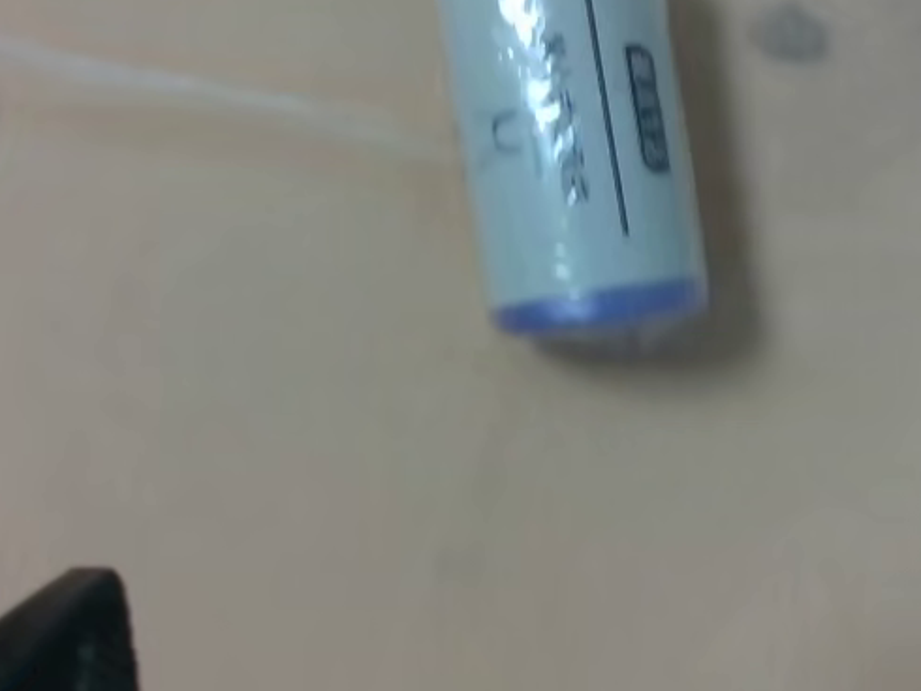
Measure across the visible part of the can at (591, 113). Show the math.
Real size ≈ 6.3 cm
Edge pixels: (461, 133), (678, 101)
Size in the image = √((678 − 461)² + (133 − 101)²) = 219 px
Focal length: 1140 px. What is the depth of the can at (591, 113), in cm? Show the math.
Distance = focal length × real size ÷ size in the image = 1140 × 6.3 ÷ 219 = 32.8 cm
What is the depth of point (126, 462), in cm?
38.1
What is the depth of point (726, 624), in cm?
37.0
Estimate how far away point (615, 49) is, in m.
0.314
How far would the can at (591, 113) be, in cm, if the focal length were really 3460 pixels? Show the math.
Distance = focal length × real size ÷ size in the image = 3460 × 6.3 ÷ 219 = 99.5 cm
